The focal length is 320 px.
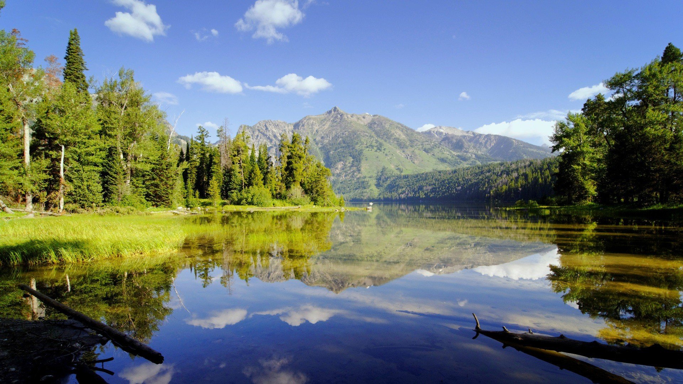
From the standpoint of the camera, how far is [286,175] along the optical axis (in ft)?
245

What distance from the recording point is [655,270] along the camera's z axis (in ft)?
40.0

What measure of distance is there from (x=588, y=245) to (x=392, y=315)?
52.5 feet

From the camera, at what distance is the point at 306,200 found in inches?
2840

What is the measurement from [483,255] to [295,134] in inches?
2465

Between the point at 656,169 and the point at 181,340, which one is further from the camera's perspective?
the point at 656,169

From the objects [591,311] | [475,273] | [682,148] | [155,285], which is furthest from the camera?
[682,148]

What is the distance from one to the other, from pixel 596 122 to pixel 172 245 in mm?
58257

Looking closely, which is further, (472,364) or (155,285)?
(155,285)

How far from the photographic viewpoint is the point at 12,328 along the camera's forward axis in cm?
668

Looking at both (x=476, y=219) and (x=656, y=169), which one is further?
(x=476, y=219)

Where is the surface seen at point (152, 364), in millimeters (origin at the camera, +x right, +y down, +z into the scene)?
(-3665, 3354, 6199)

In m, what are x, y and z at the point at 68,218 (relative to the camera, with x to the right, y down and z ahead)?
(-20.82, 2.05, 24.38)

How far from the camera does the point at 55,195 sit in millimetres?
32250

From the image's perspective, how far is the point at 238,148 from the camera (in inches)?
2879

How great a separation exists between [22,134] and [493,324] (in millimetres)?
41696

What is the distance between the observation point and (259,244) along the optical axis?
68.1ft

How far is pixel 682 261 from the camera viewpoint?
44.2 ft

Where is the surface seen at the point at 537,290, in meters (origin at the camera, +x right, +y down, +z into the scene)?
(6.52, 3.27, 10.62)

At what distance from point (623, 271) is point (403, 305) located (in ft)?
30.5

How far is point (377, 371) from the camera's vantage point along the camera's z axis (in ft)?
18.9

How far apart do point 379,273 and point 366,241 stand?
10263 millimetres

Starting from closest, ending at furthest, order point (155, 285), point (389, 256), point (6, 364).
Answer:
point (6, 364) → point (155, 285) → point (389, 256)
